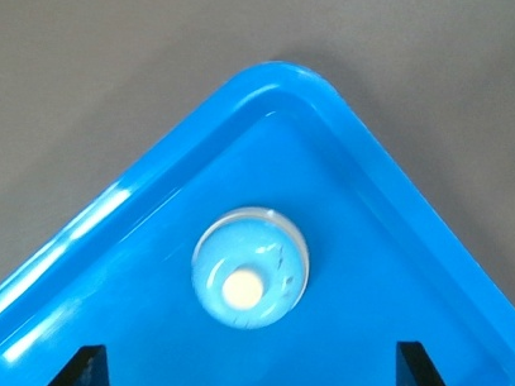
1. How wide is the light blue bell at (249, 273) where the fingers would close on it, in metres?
About 0.060 metres.
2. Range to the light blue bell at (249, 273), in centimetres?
About 23.9 centimetres.
